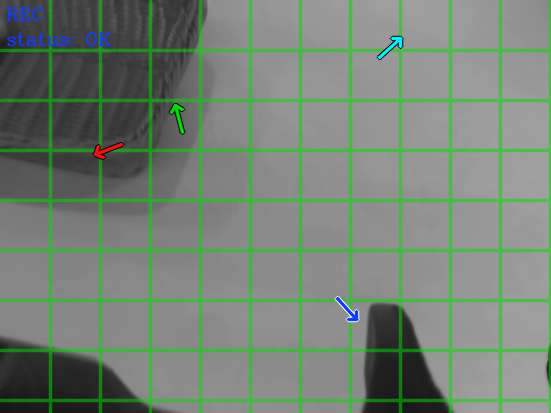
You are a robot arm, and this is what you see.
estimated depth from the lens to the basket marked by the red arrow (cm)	39.5
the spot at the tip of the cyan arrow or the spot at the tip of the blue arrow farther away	spot at the tip of the cyan arrow
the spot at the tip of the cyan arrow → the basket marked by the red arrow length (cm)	37.8
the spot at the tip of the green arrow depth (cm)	53.2
